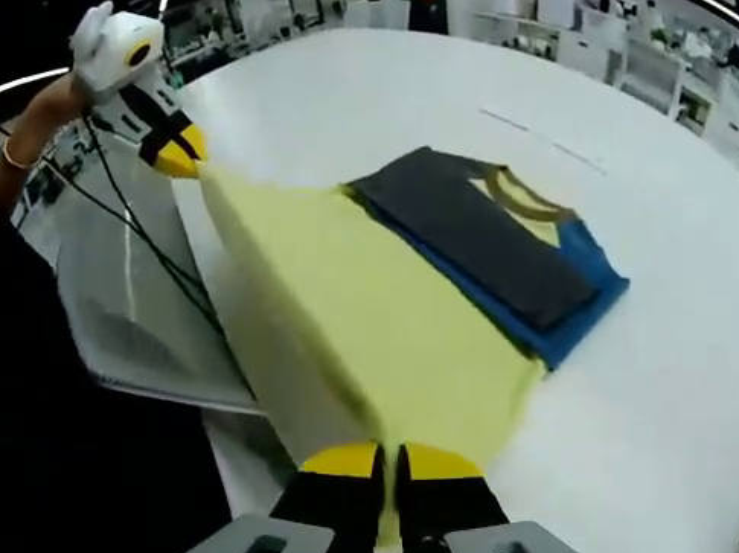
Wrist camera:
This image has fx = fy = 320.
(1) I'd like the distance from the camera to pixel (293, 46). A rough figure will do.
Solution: ~134 cm.
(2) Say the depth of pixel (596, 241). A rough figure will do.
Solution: ~32 cm.
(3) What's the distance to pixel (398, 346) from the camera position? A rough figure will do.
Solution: ~26 cm.
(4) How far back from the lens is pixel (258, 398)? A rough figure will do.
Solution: ~27 cm.
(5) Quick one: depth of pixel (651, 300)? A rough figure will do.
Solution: ~26 cm.
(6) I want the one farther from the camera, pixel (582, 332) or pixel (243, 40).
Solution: Pixel (243, 40).
